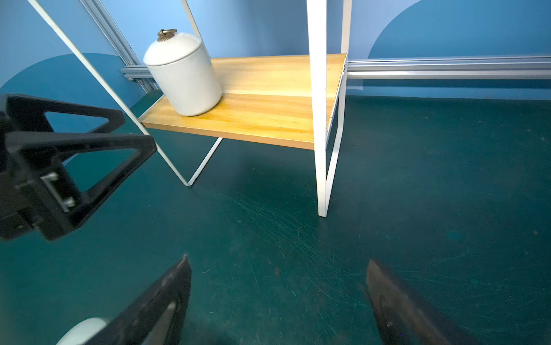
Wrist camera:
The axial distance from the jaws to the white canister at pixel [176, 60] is 20cm.
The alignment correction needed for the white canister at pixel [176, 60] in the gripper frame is 12cm to the left and 9cm up.
